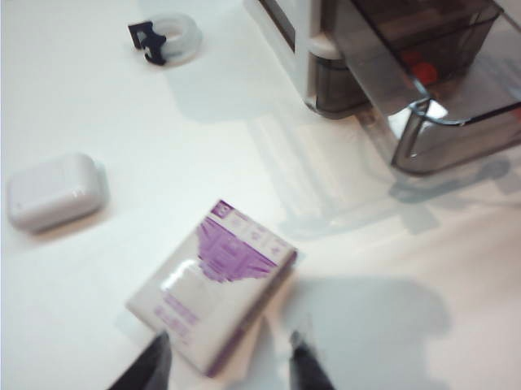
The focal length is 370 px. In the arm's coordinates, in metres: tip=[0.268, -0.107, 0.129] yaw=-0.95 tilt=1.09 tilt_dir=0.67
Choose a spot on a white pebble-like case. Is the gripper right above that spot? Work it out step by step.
White pebble-like case: pixel (56, 190)
Where the gripper would land: below the picture
Offset right in the picture ≈ -0.129 m
Offset up in the picture ≈ 0.106 m
Picture right, in the arm's axes = (cos(yaw), sin(yaw)) = (cos(-0.95), sin(-0.95)) = (0.582, -0.813)
Picture up, in the arm's axes = (-sin(yaw), cos(yaw)) = (0.813, 0.582)
Move = offset right × picture right + offset up × picture up = -0.129 × (0.582, -0.813) + 0.106 × (0.813, 0.582) = (0.011, 0.167) m
Goal = tip + move = (0.268, -0.107) + (0.011, 0.167) = (0.279, 0.060) m
Length of the move = √(0.011² + 0.167²) = 0.167 m
Lined up (within 0.02 m)? 0.167 ≥ 0.02, so no
